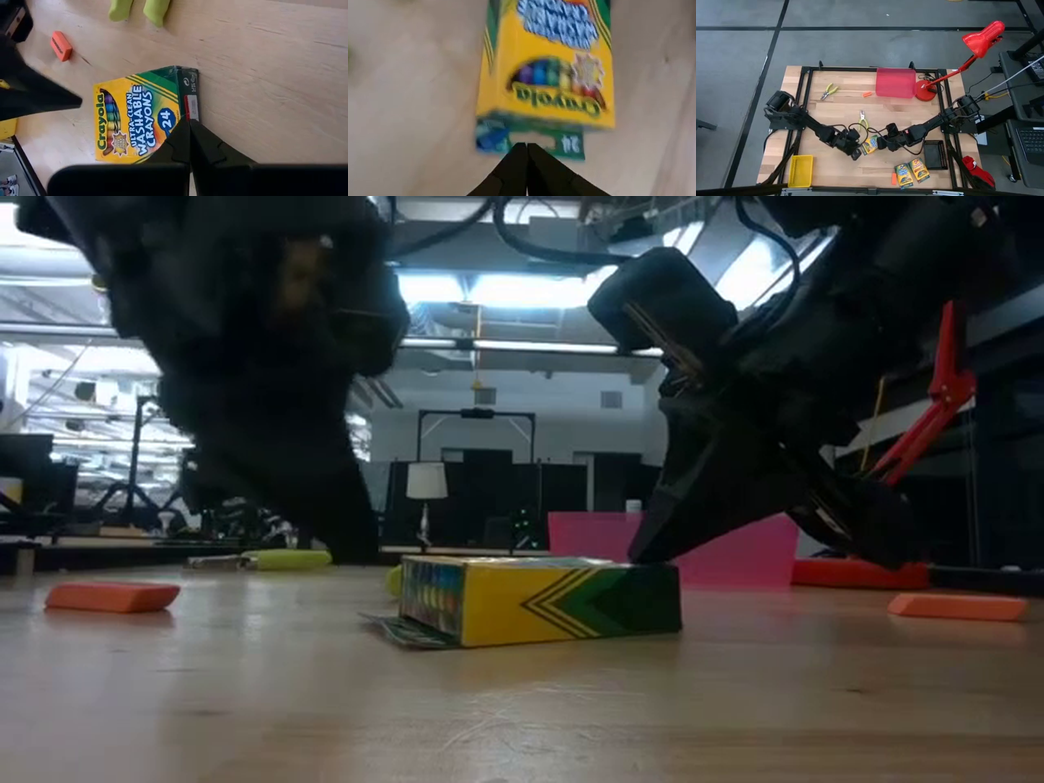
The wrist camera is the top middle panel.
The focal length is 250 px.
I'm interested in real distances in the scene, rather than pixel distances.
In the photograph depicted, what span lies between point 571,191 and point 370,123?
9.7 centimetres

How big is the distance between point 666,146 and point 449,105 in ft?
0.546

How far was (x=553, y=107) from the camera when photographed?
12.1 centimetres

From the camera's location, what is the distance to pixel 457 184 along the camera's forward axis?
0.120 meters

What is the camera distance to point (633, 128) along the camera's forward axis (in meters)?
0.182

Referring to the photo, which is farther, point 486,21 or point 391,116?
point 486,21

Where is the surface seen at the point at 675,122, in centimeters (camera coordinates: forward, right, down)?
(20.4, 12.2, 2.0)

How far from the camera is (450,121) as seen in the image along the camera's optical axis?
12.6cm

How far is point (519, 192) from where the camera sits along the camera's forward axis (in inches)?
2.43

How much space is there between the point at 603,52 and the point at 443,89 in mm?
92

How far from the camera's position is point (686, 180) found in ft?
0.643

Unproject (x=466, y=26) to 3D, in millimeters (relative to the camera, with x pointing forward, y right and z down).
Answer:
(142, -32, -41)

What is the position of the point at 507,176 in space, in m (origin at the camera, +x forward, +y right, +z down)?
(0.071, -0.004, 0.023)

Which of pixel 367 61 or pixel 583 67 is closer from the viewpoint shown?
pixel 367 61

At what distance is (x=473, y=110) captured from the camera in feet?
0.435

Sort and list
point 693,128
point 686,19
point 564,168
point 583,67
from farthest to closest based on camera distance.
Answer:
point 686,19 > point 693,128 > point 583,67 > point 564,168

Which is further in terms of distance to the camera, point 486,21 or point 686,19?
point 686,19

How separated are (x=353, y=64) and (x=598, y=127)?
129mm

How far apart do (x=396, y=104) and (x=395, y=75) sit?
1.5 cm

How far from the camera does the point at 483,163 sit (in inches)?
5.06

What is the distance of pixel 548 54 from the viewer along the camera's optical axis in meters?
0.128

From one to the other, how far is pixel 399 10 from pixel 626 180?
0.176 m

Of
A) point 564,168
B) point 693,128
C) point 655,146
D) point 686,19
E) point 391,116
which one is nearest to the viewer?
point 564,168
